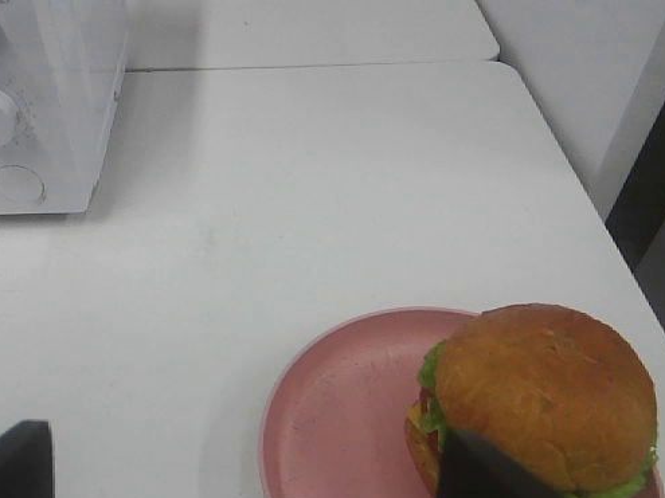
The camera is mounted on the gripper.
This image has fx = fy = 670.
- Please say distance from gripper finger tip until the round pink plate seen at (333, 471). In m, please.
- 0.270 metres
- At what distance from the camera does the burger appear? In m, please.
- 0.302 metres
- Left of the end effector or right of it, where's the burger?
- right
